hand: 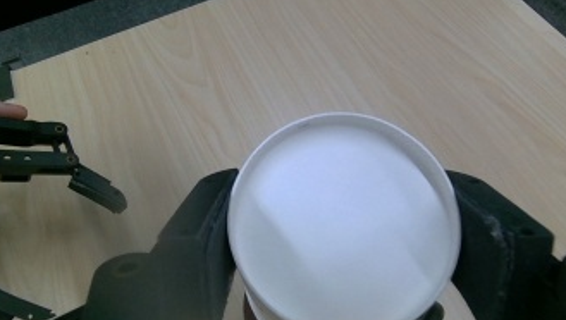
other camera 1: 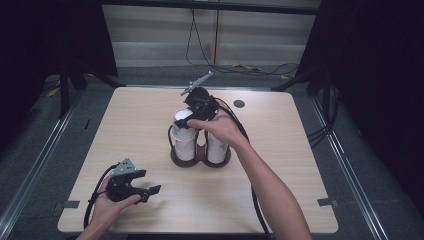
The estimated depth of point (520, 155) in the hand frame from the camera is 30.8 centimetres.
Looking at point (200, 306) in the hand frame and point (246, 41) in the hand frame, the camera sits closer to point (200, 306) in the hand frame.
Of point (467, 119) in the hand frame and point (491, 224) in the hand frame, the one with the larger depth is point (467, 119) in the hand frame.
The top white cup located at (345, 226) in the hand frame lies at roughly 8.1 centimetres from the camera.
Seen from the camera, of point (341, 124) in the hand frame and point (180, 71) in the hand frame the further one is point (180, 71) in the hand frame.
